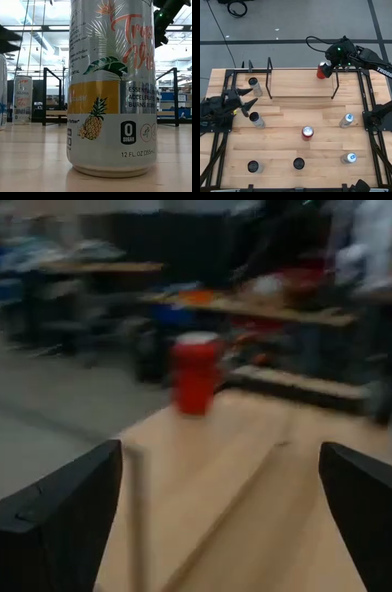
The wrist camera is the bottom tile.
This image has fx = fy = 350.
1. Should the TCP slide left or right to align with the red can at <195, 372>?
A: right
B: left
B
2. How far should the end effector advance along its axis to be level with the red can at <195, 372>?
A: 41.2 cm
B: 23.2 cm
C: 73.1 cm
A
